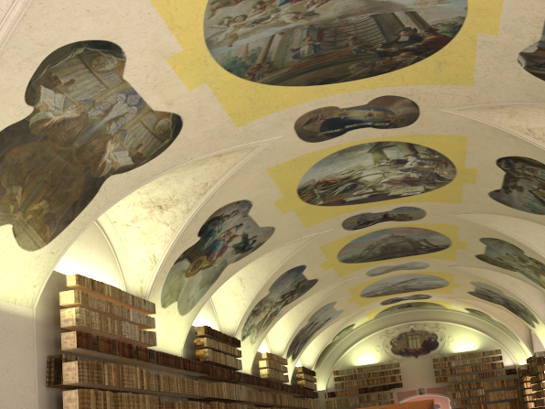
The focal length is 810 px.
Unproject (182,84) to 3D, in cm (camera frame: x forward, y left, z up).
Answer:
(1256, 138, 184)

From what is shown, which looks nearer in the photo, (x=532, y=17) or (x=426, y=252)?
(x=532, y=17)

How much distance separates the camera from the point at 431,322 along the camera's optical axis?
1627 inches

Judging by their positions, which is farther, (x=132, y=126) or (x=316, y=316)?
(x=316, y=316)

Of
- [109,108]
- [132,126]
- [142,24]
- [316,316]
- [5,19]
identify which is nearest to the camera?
[5,19]

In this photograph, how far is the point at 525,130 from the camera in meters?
15.5

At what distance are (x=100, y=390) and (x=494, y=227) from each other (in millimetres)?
12750

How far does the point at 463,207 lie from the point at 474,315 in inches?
812

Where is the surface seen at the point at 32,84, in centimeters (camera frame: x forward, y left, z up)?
(1055, 307, 153)

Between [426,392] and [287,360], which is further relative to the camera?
[426,392]

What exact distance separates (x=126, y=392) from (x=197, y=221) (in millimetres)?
3842

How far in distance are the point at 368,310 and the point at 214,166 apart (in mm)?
24084

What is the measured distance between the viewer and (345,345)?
4188 cm

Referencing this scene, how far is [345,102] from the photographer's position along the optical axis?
586 inches

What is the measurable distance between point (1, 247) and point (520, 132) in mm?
9693

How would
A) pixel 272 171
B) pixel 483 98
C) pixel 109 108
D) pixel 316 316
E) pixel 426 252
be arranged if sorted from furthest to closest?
pixel 316 316 → pixel 426 252 → pixel 272 171 → pixel 483 98 → pixel 109 108

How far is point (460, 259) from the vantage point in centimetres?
2852

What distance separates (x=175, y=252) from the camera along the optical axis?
58.3ft

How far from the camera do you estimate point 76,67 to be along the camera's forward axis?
10833 millimetres

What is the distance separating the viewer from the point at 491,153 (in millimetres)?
17125

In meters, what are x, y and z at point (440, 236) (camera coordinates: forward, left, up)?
(25.52, -5.32, -1.02)

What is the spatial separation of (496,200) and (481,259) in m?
7.66

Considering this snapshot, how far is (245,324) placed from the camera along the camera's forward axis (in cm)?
2574
